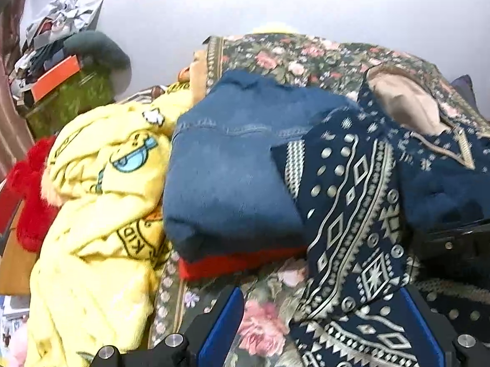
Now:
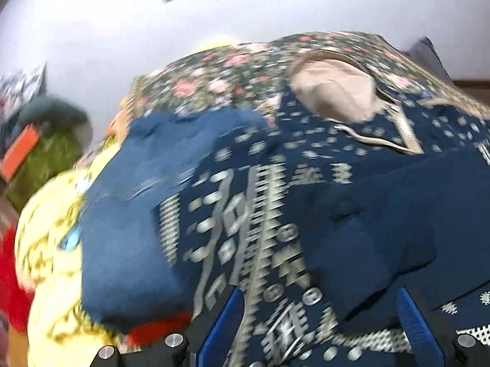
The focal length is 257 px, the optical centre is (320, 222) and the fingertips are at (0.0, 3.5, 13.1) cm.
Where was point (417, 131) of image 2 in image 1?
[473, 152]
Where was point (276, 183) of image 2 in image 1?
[389, 157]
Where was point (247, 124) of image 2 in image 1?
[354, 107]
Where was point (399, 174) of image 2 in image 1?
[462, 179]
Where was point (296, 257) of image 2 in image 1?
[394, 216]
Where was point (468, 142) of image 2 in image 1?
out of view
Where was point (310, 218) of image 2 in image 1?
[410, 190]
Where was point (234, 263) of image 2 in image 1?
[356, 207]
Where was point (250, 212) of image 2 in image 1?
[371, 172]
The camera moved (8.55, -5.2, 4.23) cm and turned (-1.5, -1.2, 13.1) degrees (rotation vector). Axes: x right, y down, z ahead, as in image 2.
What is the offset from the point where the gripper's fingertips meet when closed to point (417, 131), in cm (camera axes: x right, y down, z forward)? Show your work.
Match in image 1: (473, 152)
Lens distortion: too large to triangulate
Estimated depth ≈ 25.2 cm
Right of the camera ≈ 10.5 cm
Down from the camera ≈ -9.9 cm
Offset = (right, down, depth) - fingertips = (10.5, -9.9, 25.2) - (0.0, 3.5, 13.1) = (10.5, -13.4, 12.1) cm
Is that point where the fingertips would close? no
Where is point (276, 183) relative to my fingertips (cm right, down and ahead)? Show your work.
Match in image 1: (389, 157)
Lens distortion: small
Corrected for the turn = (389, 157) rotated by (1.5, 1.2, -13.1) degrees = (378, 135)
Shift in x = 378 - 276 = 102 px
Pixels from centre = 378 - 320 = 58 px
Depth = (focal length * move right - pixels from centre * move ahead) / shift = (257 * 8.55 - 58 * 4.23) / 102 = (2197.35 - 245.34) / 102 = 1952.01 / 102 = 19.1 cm
Right of the camera = (x - centre x) * depth / focal length = (276 - 320) * 19.1 / 257 = -3.3 cm
Down from the camera = (y - centre y) * depth / focal length = (183 - 222) * 19.1 / 257 = -2.9 cm
Offset = (right, down, depth) - fingertips = (-3.3, -2.9, 19.1) - (0.0, 3.5, 13.1) = (-3.3, -6.4, 6.0) cm
Is that point where the fingertips would close? no
